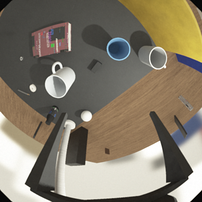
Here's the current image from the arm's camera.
Query: Measure how far the cup at pixel <118, 49> and the ball at pixel <86, 115> are from each other. A rough figure will do.
Result: 36 centimeters
Query: Does pixel <161, 113> lie farther from the camera than the nut at pixel <21, 58>? Reply YES or NO.
Result: YES
Query: Compute the depth of pixel <180, 63> in camera coordinates. A rough figure will do.
Result: 103 centimeters
Query: distance from camera to the book at pixel <52, 40>? A rough figure will do.
Result: 22 centimeters
Query: Please compute the straight-line distance between the gear at pixel <32, 87> and the mug at pixel <57, 83>. A rough figure will do.
Result: 19 centimeters
Query: closest to cam between the cup at pixel <118, 49> and the ball at pixel <86, 115>?
Result: the cup
Query: Looking at this photo, what's the depth of the bottle at pixel <52, 114>? A rough figure will do.
Result: 40 centimeters
